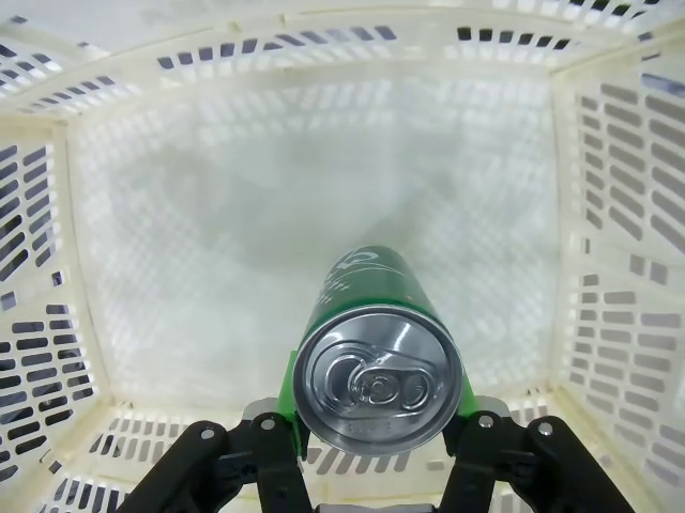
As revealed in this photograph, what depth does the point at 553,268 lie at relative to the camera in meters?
0.242

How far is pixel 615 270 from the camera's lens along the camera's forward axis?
18.1cm

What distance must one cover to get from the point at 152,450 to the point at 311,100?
25.3 cm

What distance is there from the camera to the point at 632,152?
0.505 feet

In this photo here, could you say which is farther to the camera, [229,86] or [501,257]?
[501,257]

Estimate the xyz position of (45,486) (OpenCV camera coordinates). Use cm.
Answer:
(-19.3, 14.6, 16.7)

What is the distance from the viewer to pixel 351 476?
200 mm

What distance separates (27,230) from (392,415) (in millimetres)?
249

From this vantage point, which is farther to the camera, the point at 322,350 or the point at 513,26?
the point at 513,26

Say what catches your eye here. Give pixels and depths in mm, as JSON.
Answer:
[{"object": "green can", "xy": [375, 342], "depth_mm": 105}]

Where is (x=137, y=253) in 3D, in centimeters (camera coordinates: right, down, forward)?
(-14.4, -0.7, 24.9)

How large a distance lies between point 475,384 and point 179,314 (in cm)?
21.9

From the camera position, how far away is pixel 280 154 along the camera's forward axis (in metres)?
0.232

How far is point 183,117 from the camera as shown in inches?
8.95

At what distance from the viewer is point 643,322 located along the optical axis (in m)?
0.156

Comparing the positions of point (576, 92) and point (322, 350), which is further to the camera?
point (576, 92)

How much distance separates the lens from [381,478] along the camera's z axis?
0.644ft

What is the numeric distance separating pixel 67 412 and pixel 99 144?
196mm
